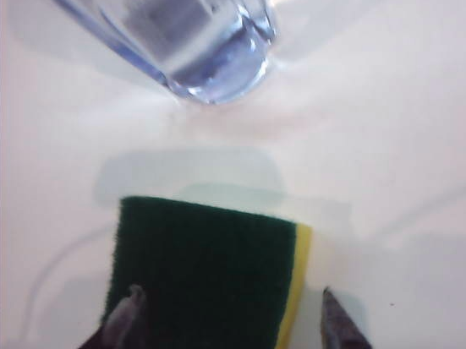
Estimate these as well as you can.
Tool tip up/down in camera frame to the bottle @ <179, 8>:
up
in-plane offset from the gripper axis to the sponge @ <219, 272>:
0.9 cm to the left, then 2.4 cm down
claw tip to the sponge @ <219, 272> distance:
3.7 cm
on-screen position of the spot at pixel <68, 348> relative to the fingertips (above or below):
below
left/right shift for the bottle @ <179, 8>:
2.0 cm to the left
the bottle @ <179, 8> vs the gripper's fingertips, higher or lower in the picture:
higher
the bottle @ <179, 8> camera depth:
11.6 cm
